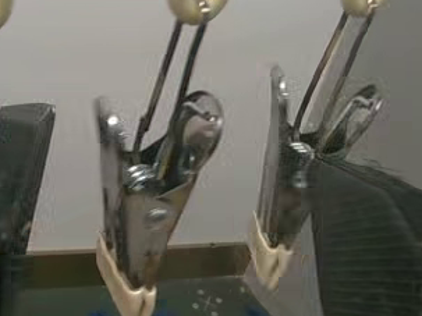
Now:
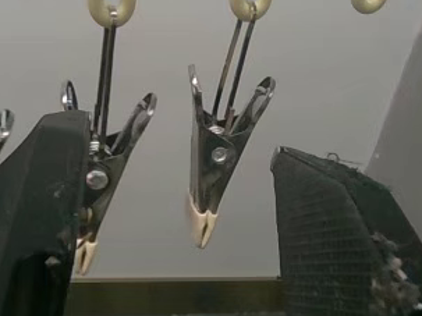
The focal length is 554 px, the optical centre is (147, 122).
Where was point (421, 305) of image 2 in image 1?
on the gripper
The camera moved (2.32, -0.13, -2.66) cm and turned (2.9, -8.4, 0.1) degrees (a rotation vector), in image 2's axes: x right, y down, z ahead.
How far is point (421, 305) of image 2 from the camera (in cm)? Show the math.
Same point in image 1: it moves with the camera, so can't triangulate
Depth by eye ≈ 6.5 cm
